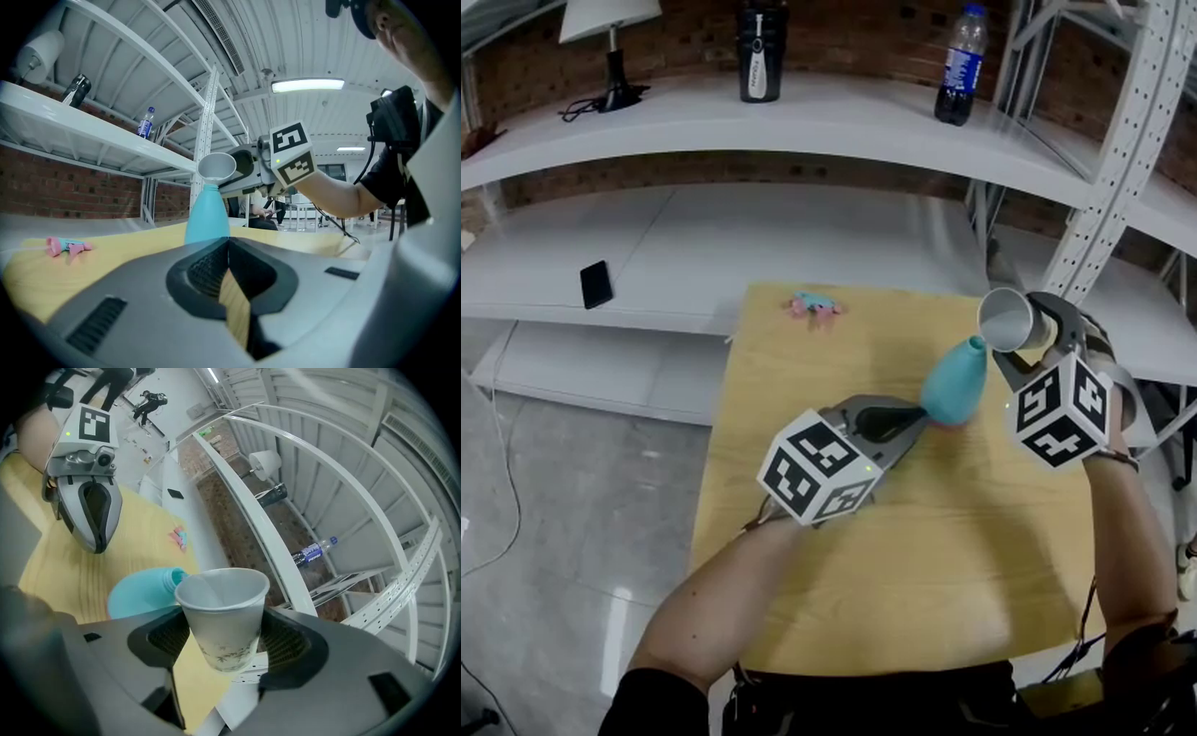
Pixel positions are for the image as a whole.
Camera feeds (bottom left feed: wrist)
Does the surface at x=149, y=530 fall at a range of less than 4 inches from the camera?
No.
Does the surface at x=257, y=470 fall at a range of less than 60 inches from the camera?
Yes.
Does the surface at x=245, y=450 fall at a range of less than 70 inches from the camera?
Yes.
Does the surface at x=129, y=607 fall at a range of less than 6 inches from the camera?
Yes.
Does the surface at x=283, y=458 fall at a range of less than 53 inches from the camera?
Yes.
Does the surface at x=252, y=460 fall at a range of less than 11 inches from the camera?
No.
